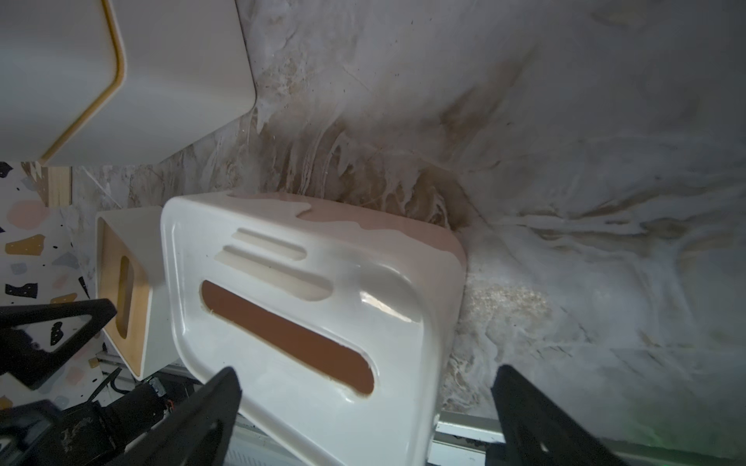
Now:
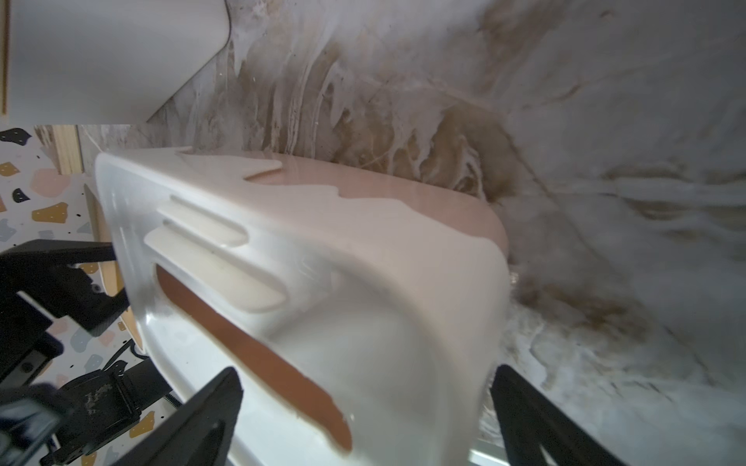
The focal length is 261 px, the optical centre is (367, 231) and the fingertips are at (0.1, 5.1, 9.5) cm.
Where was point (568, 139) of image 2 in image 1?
[496, 191]
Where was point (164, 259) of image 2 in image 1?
[224, 275]
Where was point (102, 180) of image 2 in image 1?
[168, 217]
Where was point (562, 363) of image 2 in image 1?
[506, 340]
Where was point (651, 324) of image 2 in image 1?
[554, 306]
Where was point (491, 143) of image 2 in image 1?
[451, 192]
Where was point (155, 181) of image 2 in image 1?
[226, 218]
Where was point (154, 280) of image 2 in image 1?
[199, 294]
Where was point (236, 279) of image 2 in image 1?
[294, 282]
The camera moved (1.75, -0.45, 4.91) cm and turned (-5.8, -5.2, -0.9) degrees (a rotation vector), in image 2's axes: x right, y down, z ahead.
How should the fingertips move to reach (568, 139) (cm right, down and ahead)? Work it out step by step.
Same point in image 1: (496, 191)
Lens distortion: small
Without the rotation = (496, 191) rotated by (5.8, 5.2, 0.9) degrees = (531, 163)
Disparity in x = 531 - 568 = -37 px
Pixels from centre = 531 - 367 = 164 px
Depth = (focal length * move right - pixels from centre * move ahead) / disparity = (261 * 1.75 - 164 * 4.91) / (-37) = (456.75 - 805.24) / (-37) = -348.49 / (-37) = 9.4 cm
Right of the camera ~ 7.3 cm
Down from the camera ~ -3.1 cm
Offset = (right, down, depth) - fingertips = (7.3, -3.1, 9.4) - (0.1, 5.1, 9.5) = (7.2, -8.2, -0.1) cm
If I closed now, would that point be between the fingertips? no
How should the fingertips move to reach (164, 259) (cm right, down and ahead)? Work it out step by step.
Same point in image 1: (224, 275)
Lens distortion: small
Without the rotation = (224, 275) rotated by (5.8, 5.2, 0.9) degrees = (254, 245)
Disparity in x = 254 - 164 = 90 px
Pixels from centre = 254 - 367 = -113 px
Depth = (focal length * move right - pixels from centre * move ahead) / disparity = (261 * 1.75 - (-113) * 4.91) / 90 = (456.75 - (-554.83)) / 90 = 1011.58 / 90 = 11.2 cm
Right of the camera = (x - centre x) * depth / focal length = (164 - 367) * 11.2 / 261 = -8.7 cm
Down from the camera = (y - centre y) * depth / focal length = (259 - 231) * 11.2 / 261 = 1.2 cm
Offset = (right, down, depth) - fingertips = (-8.7, 1.2, 11.2) - (0.1, 5.1, 9.5) = (-8.8, -3.9, 1.7) cm
If I closed now, would that point be between the fingertips? no
